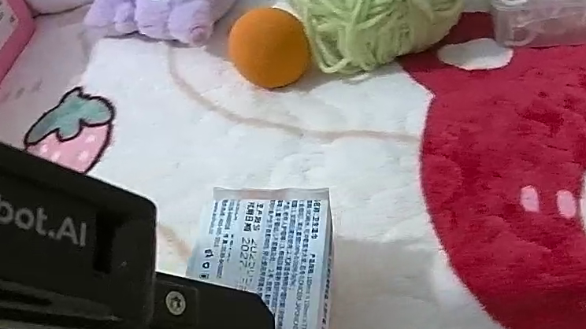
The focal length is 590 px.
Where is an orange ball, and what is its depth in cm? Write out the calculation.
Position in the image: (268, 48)
Endpoints: (228, 48), (309, 48)
Size in pixels = 309 − 228 = 81 px
Real size ≈ 3.9 cm
Depth = focal length × real size ÷ size in pixels = 590 × 3.9 ÷ 81 = 28.4 cm
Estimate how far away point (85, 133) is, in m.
0.308
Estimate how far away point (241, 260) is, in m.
0.136
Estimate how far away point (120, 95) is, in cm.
31.8
